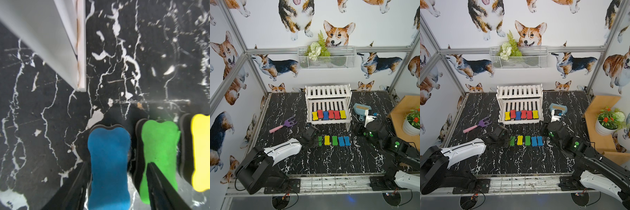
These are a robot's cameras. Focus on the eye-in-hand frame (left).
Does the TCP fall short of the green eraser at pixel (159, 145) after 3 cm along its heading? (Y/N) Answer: N
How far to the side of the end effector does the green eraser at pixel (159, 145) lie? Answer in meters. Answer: 0.038 m to the right
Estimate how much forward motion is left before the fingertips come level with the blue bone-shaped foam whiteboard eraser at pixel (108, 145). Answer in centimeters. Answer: 1.3 cm
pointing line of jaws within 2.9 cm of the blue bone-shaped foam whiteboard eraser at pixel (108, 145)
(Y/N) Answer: Y
